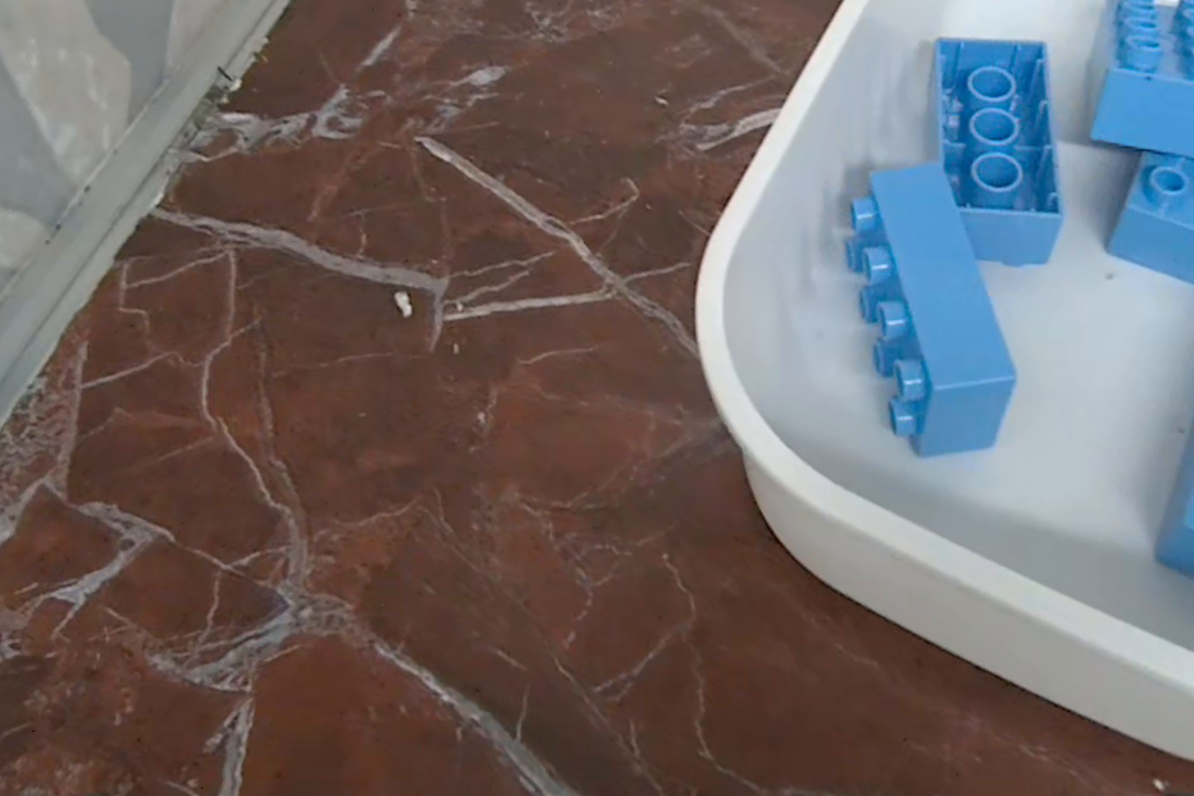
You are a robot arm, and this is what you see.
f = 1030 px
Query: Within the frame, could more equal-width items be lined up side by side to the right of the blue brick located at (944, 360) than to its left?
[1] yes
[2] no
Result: [2] no
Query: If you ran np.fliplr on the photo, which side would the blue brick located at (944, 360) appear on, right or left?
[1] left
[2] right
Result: [1] left
